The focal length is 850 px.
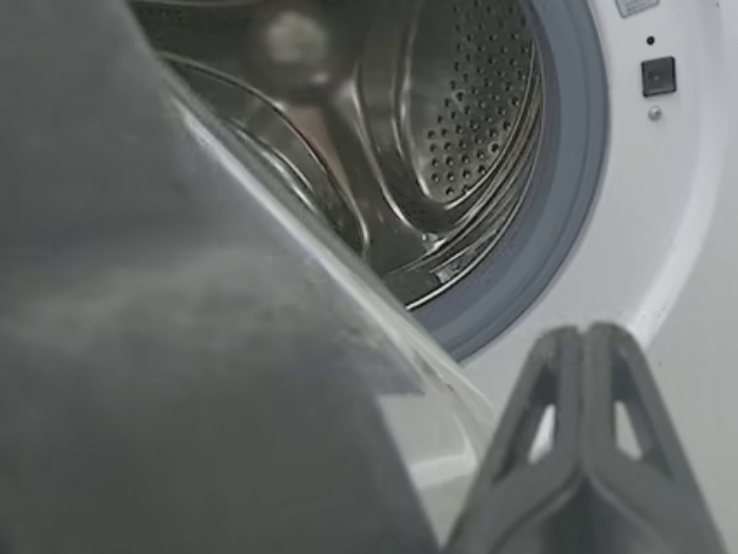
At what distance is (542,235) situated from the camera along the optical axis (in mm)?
537

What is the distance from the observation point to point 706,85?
1.636 ft

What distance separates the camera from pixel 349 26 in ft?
2.794

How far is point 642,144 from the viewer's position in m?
0.514

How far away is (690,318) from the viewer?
0.544 meters

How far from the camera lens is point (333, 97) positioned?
2.864ft

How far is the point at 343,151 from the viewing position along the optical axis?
2.927 ft

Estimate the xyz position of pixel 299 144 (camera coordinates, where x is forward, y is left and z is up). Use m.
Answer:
(0.879, 0.065, 0.130)

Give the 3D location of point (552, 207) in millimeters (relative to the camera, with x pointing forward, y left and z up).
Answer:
(531, -115, 44)

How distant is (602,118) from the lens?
19.93 inches

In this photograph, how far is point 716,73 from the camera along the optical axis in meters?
0.490

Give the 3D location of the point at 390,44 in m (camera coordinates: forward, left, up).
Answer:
(0.857, -0.022, 0.228)
